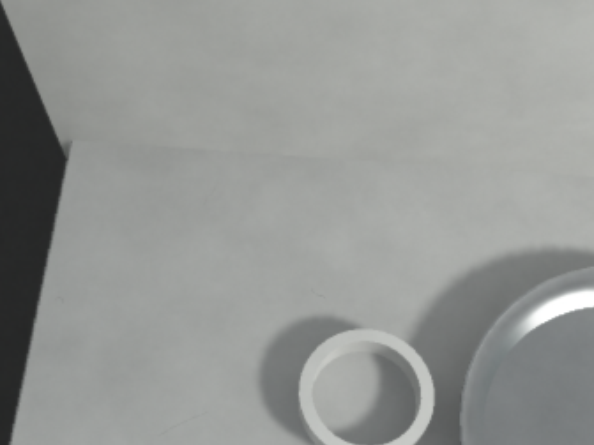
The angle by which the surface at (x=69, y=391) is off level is 0 deg.
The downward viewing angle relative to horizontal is 63 deg.
